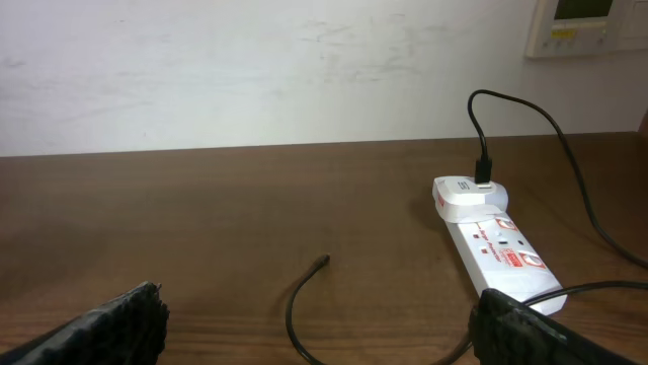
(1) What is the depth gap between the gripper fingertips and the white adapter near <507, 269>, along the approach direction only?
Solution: About 16.4 cm, forward only.
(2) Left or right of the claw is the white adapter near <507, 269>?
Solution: Should be right.
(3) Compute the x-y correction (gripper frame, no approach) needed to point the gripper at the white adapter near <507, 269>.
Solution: You'd move 16.7 cm right and 12.2 cm down.
